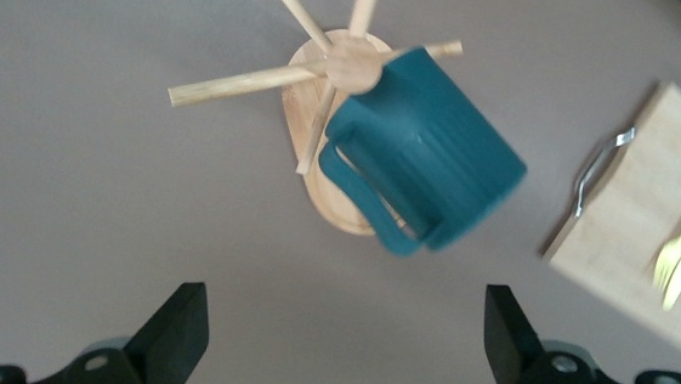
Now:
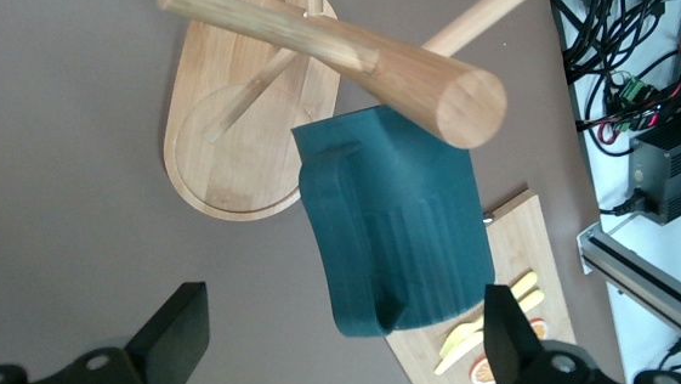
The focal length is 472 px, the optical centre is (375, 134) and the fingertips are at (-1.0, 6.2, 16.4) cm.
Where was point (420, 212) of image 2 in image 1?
[415, 147]
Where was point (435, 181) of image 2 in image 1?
[417, 120]
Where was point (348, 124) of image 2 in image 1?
[342, 114]
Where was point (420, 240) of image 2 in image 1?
[428, 168]
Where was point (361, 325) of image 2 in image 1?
[400, 246]
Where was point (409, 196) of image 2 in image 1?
[402, 140]
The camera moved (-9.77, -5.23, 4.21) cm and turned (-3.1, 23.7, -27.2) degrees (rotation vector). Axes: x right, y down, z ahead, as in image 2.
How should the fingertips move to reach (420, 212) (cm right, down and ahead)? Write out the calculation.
In image 1: (415, 147)
Lens distortion: small
Corrected for the turn = (415, 147) rotated by (3.1, -23.7, 27.2) degrees = (217, 92)
Disparity in x = 217 − 420 = -203 px
Pixels from centre = 217 − 375 = -158 px
Depth = (focal length × move right − pixels from centre × move ahead) ÷ disparity = (472 × (-9.77) − (-158) × 4.21) ÷ (-203) = (-4611.44 − (-665.18)) ÷ (-203) = -3946.26 ÷ (-203) = 19.4 cm
Right of the camera = (x − centre x) × depth ÷ focal length = (420 − 375) × 19.4 ÷ 472 = 1.8 cm
Down from the camera = (y − centre y) × depth ÷ focal length = (212 − 134) × 19.4 ÷ 472 = 3.2 cm
Offset = (right, down, depth) − fingertips = (1.8, 3.2, 19.4) − (-1.0, 6.2, 16.4) = (2.8, -3.0, 3.0) cm
Would the fingertips close on that exact spot? no
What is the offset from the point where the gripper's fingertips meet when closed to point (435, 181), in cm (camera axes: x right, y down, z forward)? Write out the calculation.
In image 1: (417, 120)
Lens distortion: small
Corrected for the turn = (417, 120) rotated by (3.1, -23.7, 27.2) degrees = (232, 68)
Disparity in x = 232 − 435 = -203 px
Pixels from centre = 232 − 375 = -143 px
Depth = (focal length × move right − pixels from centre × move ahead) ÷ disparity = (472 × (-9.77) − (-143) × 4.21) ÷ (-203) = (-4611.44 − (-602.03)) ÷ (-203) = -4009.41 ÷ (-203) = 19.8 cm
Right of the camera = (x − centre x) × depth ÷ focal length = (435 − 375) × 19.8 ÷ 472 = 2.5 cm
Down from the camera = (y − centre y) × depth ÷ focal length = (181 − 134) × 19.8 ÷ 472 = 2.0 cm
Offset = (right, down, depth) − fingertips = (2.5, 2.0, 19.8) − (-1.0, 6.2, 16.4) = (3.5, -4.2, 3.4) cm
Would the fingertips close on that exact spot? no
